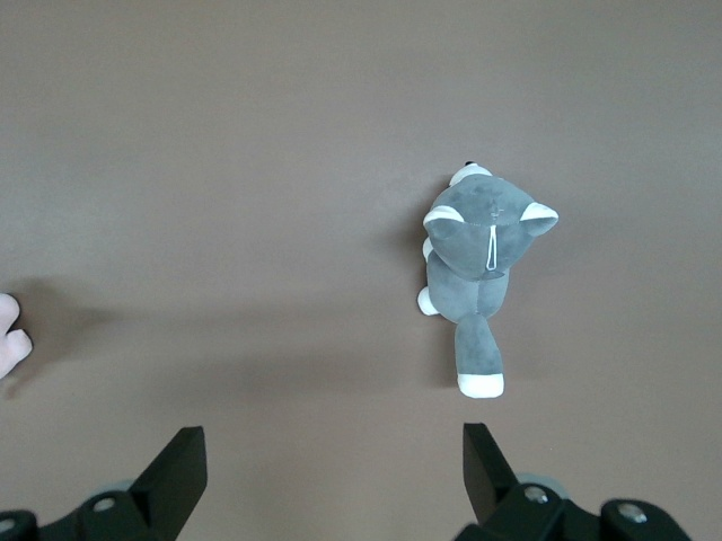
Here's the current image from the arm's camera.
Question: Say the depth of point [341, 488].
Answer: 24.6 inches

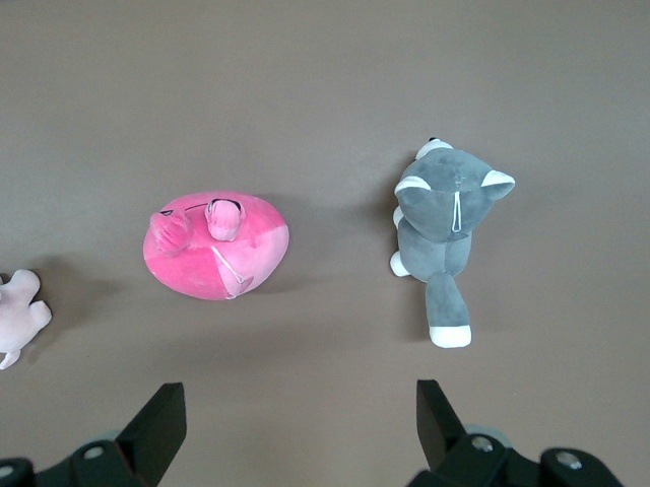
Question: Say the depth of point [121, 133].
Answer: 23.5 inches

